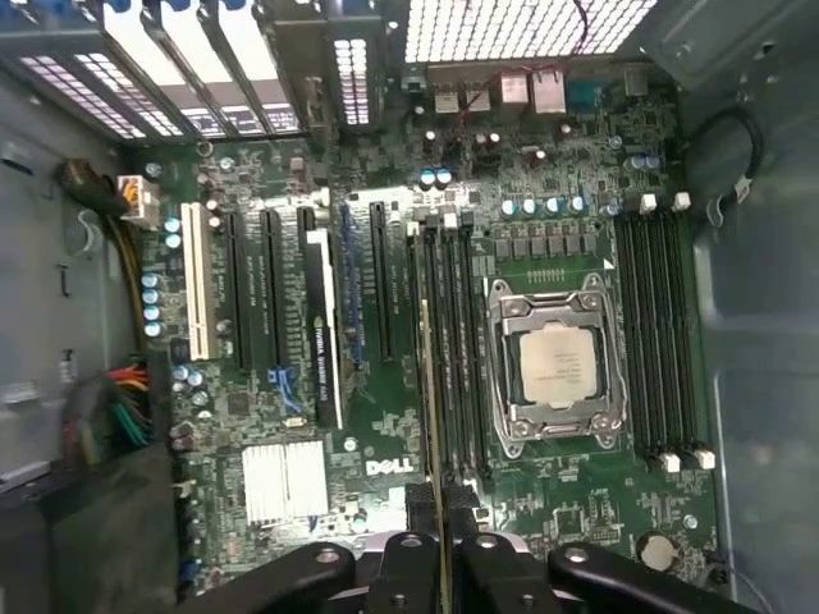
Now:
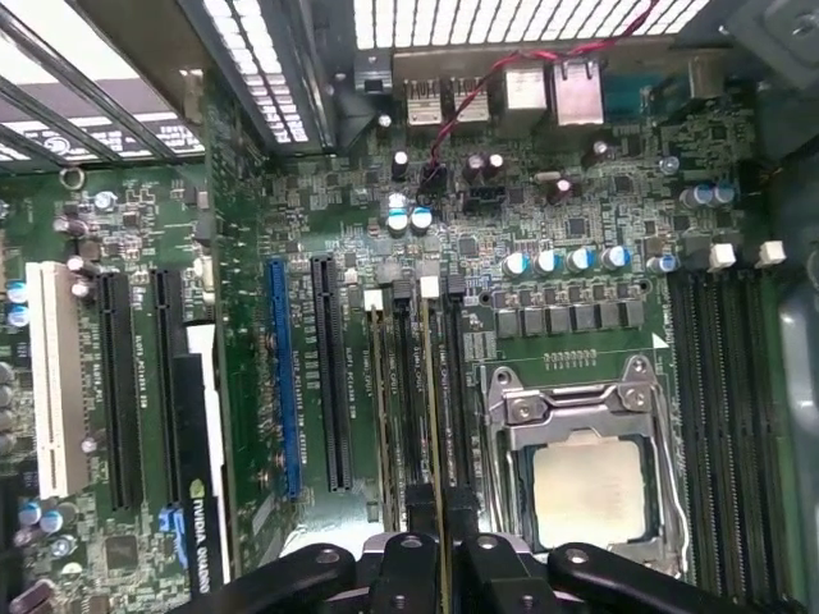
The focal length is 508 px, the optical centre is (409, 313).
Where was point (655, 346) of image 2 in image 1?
[605, 267]
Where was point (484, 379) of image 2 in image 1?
[486, 288]
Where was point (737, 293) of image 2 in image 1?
[662, 230]
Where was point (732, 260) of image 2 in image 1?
[654, 205]
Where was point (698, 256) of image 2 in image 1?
[630, 200]
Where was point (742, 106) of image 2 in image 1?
[667, 101]
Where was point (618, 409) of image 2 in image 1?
[579, 309]
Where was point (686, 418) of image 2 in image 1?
[626, 316]
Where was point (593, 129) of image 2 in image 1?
[560, 116]
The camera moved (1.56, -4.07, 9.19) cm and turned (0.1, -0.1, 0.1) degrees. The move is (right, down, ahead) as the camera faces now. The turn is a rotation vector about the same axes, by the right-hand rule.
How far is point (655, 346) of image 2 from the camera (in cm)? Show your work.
Match in image 1: (605, 267)
Lens distortion: small
With the camera's turn undone = (605, 267) rotated by (-0.1, 0.1, -0.1) degrees = (606, 268)
Parallax in y = 268 - 346 = -78 px
Pixels from centre = 268 - 313 = -45 px
Depth = (focal length · move down - pixels from centre · move ahead) / parallax = (508 · (-4.07) - (-45) · 9.19) / (-78) = (-2067.56 - (-413.55)) / (-78) = -1654.01 / (-78) = 21.2 cm
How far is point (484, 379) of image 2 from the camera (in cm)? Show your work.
Match in image 1: (486, 288)
Lens distortion: small
With the camera's turn undone = (486, 288) rotated by (-0.1, 0.1, -0.1) degrees = (487, 289)
Parallax in y = 289 - 379 = -90 px
Pixels from centre = 289 - 313 = -24 px
Depth = (focal length · move down - pixels from centre · move ahead) / parallax = (508 · (-4.07) - (-24) · 9.19) / (-90) = (-2067.56 - (-220.56)) / (-90) = -1847 / (-90) = 20.5 cm
